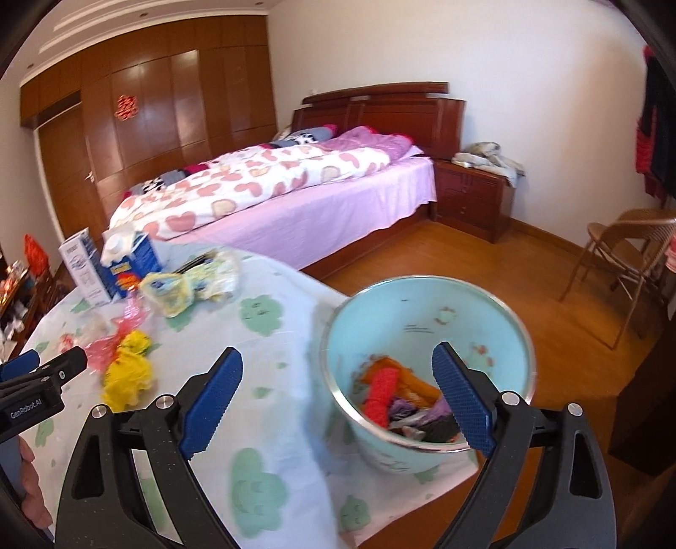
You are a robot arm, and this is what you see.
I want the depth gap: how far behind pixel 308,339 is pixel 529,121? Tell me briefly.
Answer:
About 94.0 cm.
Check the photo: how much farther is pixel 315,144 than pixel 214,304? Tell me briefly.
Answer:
Something like 142.0 cm.
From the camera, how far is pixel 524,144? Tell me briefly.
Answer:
131.4 cm from the camera.
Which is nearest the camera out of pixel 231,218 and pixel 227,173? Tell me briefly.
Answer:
Pixel 231,218 is in front.
